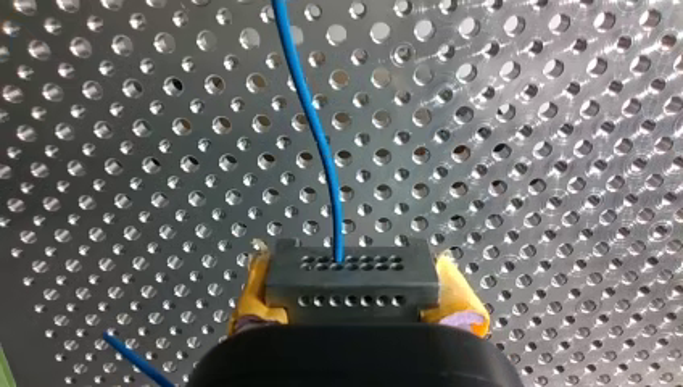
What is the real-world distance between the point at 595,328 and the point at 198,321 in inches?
9.56

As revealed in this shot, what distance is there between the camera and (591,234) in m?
0.268

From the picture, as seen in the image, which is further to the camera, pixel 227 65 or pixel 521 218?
pixel 521 218

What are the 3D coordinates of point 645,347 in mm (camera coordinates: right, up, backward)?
(188, -88, -303)

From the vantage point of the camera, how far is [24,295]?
11.58 inches

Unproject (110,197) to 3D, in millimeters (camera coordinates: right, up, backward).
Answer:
(-126, 5, -263)

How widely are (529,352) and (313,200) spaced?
0.170 m

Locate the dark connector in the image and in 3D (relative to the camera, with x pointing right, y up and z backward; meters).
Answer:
[351, 292], at (0.002, -0.022, -0.125)

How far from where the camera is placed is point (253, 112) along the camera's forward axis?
0.787 ft

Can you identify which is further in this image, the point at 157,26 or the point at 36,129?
the point at 36,129

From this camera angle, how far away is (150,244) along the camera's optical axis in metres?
0.278

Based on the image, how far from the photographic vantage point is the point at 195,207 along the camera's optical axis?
26.4 cm

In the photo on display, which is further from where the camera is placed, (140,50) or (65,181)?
(65,181)

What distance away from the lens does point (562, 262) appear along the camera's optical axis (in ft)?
0.906

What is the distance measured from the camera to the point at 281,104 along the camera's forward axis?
24.1 centimetres

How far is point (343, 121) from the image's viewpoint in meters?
0.246

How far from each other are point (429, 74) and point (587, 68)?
73mm

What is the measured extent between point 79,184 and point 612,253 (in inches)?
11.59
